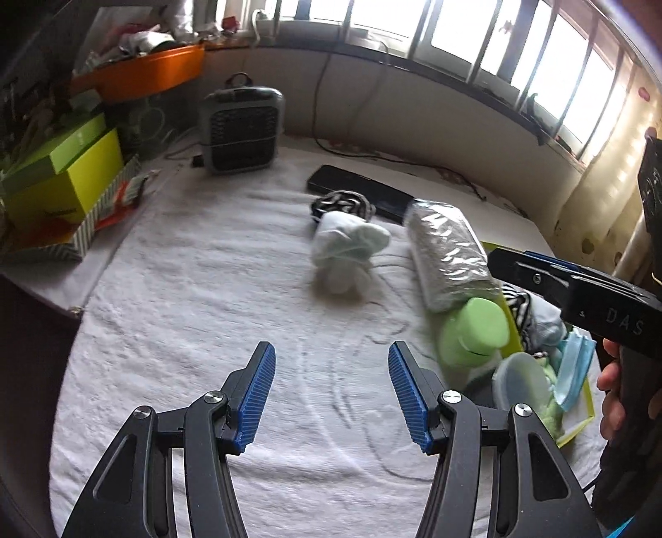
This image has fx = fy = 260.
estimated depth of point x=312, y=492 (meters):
0.138
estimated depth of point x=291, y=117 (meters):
0.448
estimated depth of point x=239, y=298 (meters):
0.224
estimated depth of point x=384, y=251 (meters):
0.293
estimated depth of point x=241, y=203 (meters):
0.300
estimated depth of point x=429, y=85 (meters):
0.374
